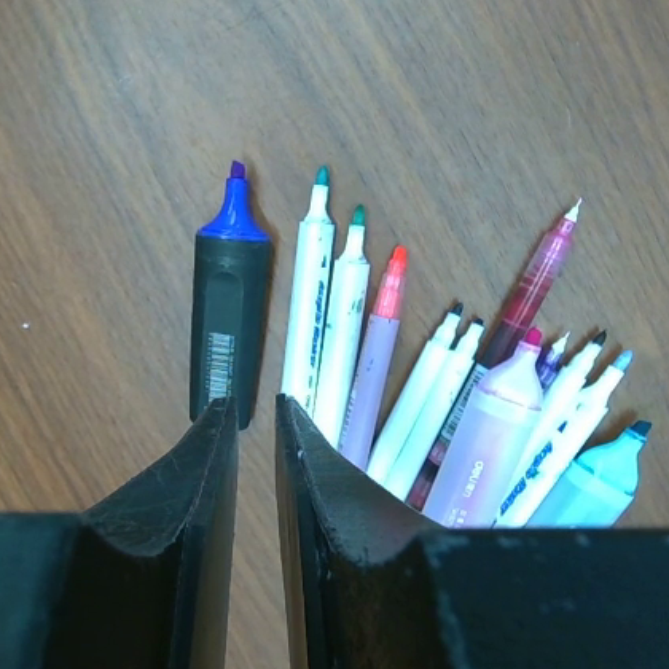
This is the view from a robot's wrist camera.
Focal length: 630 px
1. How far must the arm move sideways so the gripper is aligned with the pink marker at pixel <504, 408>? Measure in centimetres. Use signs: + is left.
-8.3
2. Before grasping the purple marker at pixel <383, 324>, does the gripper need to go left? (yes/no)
No
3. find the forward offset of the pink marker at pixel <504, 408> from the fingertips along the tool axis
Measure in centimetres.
3.2
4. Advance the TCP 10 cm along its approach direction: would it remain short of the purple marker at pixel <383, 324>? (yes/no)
No
